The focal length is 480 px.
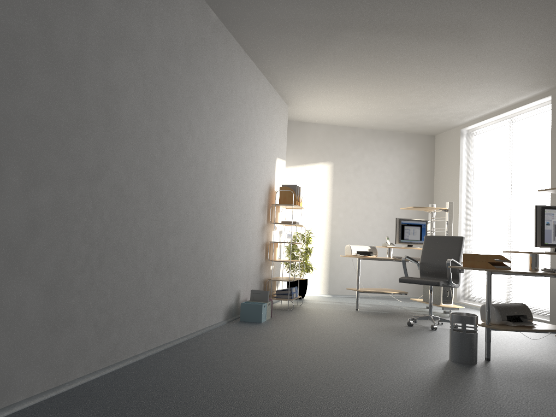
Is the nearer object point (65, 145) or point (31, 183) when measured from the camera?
point (31, 183)

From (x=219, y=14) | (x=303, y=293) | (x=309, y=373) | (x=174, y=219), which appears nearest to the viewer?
(x=309, y=373)

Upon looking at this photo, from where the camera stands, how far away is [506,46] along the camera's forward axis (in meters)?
4.99

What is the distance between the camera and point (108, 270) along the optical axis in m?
3.04

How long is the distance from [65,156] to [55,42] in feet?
1.92

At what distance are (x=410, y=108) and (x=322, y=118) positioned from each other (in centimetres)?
149

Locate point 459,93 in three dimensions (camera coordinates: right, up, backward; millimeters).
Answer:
(2443, 1550, -6515)

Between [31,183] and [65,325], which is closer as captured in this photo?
[31,183]

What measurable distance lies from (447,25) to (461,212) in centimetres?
420

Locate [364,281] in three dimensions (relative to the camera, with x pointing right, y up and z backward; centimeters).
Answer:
(152, -127, -849)

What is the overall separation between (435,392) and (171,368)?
1.68 meters

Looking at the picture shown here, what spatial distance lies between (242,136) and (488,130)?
4.42 metres

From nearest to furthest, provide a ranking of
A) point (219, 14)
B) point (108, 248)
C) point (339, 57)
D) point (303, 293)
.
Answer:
point (108, 248)
point (219, 14)
point (339, 57)
point (303, 293)

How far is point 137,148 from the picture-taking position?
332 centimetres

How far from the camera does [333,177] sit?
8482mm

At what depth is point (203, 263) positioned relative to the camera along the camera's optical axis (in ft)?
14.8

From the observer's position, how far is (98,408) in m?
2.39

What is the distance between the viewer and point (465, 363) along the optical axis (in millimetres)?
3725

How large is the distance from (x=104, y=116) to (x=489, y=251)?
6239 mm

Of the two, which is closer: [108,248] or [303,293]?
[108,248]

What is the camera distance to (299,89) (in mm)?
6686

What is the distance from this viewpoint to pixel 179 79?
391cm

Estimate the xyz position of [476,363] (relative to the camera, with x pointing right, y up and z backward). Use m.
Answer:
(1.54, -1.20, -3.76)
